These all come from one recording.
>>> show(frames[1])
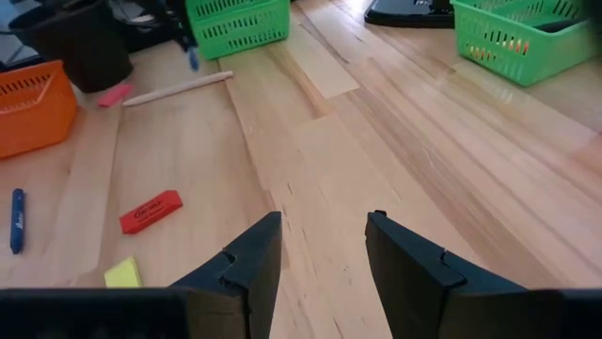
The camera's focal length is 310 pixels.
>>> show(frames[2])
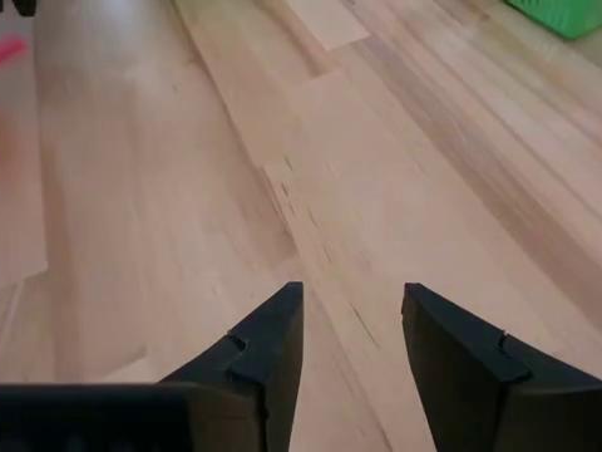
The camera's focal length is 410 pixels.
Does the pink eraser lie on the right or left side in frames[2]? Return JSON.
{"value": "left"}
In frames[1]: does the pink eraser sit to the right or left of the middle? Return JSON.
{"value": "left"}
